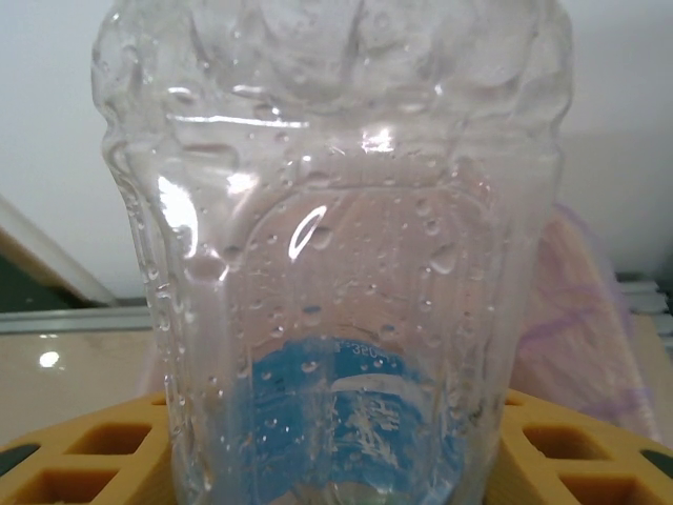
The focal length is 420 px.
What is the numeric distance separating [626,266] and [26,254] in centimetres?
95.2

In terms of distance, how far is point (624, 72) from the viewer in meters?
0.372

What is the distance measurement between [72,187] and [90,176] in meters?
0.047

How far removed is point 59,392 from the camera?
2.024ft

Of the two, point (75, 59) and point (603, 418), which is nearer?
point (603, 418)

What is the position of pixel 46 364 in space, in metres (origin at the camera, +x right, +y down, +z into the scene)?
(-0.462, 0.184, 0.660)

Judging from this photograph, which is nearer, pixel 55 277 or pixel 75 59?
pixel 75 59

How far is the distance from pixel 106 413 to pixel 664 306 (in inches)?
25.05

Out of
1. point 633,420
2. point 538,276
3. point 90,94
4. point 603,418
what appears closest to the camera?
point 633,420

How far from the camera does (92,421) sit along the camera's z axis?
71 millimetres

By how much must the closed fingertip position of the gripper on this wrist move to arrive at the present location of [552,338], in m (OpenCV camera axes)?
(0.137, 0.022, 0.166)

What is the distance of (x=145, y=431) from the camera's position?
71 mm

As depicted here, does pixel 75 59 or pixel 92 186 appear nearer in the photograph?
pixel 75 59

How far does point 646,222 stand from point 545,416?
1.841 ft

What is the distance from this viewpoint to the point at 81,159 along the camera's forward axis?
532 mm

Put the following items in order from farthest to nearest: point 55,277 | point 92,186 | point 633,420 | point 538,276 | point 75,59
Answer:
point 55,277 > point 92,186 > point 75,59 > point 538,276 > point 633,420

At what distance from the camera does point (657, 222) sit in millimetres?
506

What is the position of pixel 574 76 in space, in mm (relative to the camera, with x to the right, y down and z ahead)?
(223, -161, 380)

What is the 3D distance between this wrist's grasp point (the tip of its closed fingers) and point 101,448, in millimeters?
47

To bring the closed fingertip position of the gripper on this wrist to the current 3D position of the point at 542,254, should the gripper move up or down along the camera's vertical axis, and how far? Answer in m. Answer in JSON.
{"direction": "up", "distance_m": 0.031}

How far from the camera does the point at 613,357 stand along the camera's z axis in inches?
7.34

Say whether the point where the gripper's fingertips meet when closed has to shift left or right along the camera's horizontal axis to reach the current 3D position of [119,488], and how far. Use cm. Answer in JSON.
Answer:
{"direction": "left", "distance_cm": 2.9}

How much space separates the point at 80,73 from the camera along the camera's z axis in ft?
1.423

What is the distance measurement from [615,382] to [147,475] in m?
0.200

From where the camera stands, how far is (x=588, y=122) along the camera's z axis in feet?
1.358

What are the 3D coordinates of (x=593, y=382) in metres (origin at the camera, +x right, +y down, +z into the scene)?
(0.130, 0.066, 0.206)

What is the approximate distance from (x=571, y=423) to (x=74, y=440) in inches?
3.25
